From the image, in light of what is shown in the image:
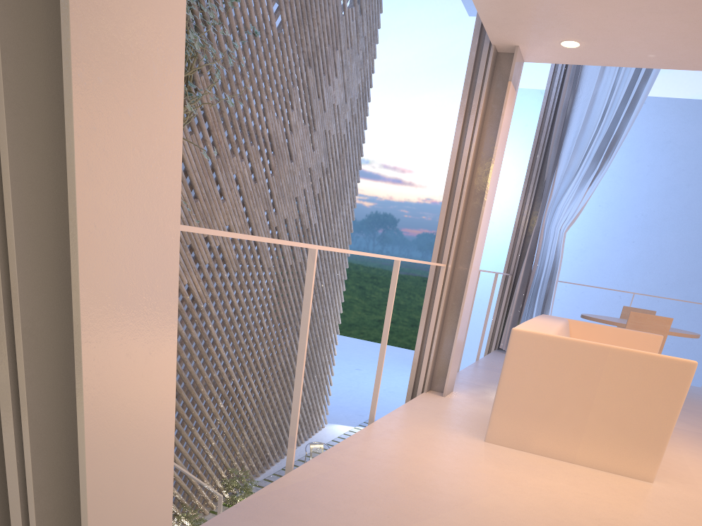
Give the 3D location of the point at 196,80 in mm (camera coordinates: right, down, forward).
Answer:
(-760, -827, 3420)

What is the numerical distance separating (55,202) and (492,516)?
0.98m

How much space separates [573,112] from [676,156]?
6.33 m

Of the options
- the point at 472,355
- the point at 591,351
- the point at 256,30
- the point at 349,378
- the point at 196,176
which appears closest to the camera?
the point at 591,351

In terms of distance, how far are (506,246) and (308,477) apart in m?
9.36

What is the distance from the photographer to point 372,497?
1.18 meters

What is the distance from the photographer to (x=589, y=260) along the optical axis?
9.73m

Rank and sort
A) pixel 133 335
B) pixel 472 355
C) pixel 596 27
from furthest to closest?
1. pixel 472 355
2. pixel 596 27
3. pixel 133 335

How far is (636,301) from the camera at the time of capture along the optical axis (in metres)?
9.42

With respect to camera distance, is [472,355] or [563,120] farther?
[472,355]

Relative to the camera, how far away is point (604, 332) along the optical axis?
8.28ft

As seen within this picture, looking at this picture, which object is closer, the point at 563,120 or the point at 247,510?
the point at 247,510

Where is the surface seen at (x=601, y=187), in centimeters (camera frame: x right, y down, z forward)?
(373, -102, 975)

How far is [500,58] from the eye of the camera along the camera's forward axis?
7.80 feet

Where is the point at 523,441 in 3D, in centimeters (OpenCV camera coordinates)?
(53, 51, 170)

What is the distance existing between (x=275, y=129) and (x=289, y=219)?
629mm

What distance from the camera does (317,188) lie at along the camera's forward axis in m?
5.27

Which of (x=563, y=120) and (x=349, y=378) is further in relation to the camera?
(x=349, y=378)

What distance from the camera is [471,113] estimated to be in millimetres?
2330

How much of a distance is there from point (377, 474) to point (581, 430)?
69cm

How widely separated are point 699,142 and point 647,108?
867 mm

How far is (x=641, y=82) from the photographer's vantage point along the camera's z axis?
152 inches

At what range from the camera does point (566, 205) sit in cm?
401
